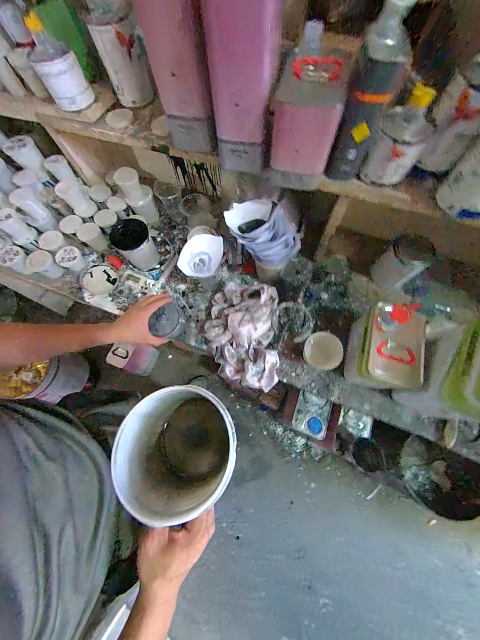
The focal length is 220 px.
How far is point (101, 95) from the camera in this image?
1.795 feet

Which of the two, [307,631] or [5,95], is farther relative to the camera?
[307,631]

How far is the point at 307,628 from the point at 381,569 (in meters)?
0.40

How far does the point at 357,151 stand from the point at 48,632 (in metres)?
0.76

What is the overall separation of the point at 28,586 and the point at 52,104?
88.5cm

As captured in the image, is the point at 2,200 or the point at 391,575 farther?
the point at 391,575

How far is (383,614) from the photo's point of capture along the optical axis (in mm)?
924

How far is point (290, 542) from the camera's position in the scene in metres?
1.02

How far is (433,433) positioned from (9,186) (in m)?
1.40

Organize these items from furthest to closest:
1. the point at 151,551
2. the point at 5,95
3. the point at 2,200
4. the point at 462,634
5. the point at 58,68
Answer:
the point at 462,634
the point at 2,200
the point at 5,95
the point at 58,68
the point at 151,551

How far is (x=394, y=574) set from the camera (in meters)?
0.96

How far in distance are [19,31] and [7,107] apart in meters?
0.19

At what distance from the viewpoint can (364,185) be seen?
1.534 ft

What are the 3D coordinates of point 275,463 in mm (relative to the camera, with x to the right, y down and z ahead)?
(184, 750, 1143)

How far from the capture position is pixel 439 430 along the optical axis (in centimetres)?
53.9

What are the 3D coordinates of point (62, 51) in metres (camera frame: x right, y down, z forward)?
(-0.368, -0.558, 0.453)

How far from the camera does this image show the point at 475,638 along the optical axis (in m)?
0.84

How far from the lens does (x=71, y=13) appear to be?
42.8cm

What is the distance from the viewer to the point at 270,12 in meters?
0.44

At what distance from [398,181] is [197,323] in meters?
0.59

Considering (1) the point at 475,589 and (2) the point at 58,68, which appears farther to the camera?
(1) the point at 475,589

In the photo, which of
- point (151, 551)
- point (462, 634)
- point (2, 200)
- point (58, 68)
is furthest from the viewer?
point (462, 634)

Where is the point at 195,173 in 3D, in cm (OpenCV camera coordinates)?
(-15.3, -51.1, 76.1)
